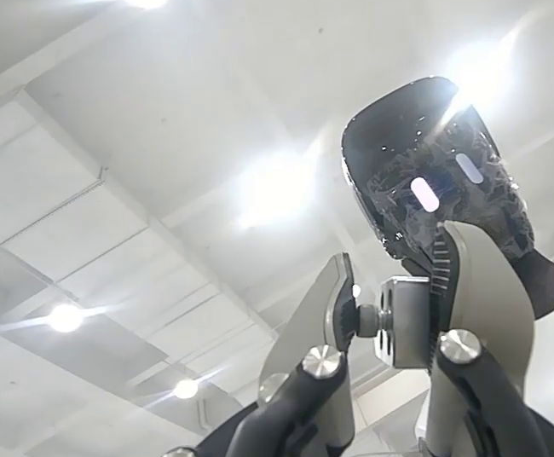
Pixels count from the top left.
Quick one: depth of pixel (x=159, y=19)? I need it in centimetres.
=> Maybe 417.4 centimetres.
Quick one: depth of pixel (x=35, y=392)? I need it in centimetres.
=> Maybe 540.7 centimetres.
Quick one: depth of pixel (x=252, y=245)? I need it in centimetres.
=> Maybe 505.8 centimetres.
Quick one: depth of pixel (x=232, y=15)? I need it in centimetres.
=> Maybe 409.0 centimetres.
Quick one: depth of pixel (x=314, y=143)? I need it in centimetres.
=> Maybe 453.1 centimetres.
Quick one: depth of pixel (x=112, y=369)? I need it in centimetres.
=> Maybe 558.0 centimetres.
